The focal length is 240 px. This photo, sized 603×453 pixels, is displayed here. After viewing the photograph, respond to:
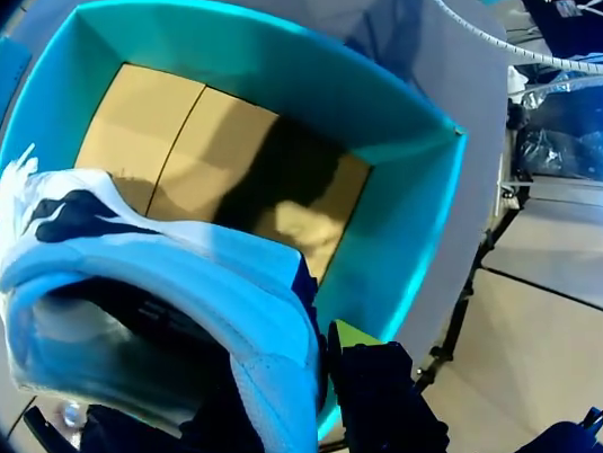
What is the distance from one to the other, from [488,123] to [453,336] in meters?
1.495

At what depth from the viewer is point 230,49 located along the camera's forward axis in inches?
5.42

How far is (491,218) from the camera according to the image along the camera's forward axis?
127.2cm

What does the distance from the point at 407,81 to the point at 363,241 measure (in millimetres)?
239

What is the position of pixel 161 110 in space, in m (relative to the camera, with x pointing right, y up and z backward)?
(-0.160, 0.130, -0.213)

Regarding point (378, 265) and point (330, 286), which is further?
point (330, 286)

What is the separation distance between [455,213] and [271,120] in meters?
0.281

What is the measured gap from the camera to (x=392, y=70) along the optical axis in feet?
0.844

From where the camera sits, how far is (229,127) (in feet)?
0.755

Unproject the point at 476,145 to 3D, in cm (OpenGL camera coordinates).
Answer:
(28.0, 13.3, -29.3)

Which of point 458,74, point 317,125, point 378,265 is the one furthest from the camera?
point 458,74

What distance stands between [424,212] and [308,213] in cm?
13.3

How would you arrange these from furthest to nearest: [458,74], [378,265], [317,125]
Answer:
[458,74] → [317,125] → [378,265]

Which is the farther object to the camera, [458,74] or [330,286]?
[458,74]

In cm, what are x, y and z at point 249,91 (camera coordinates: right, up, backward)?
(-5.3, 13.4, -20.6)

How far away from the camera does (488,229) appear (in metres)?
1.174

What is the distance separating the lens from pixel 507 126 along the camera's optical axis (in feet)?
4.107

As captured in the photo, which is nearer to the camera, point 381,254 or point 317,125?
point 381,254

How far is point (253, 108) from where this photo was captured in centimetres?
23.2

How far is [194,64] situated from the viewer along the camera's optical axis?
0.176 meters

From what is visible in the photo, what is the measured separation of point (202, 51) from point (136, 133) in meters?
0.128

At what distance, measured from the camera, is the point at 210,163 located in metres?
0.231

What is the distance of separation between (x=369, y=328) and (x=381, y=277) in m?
0.037
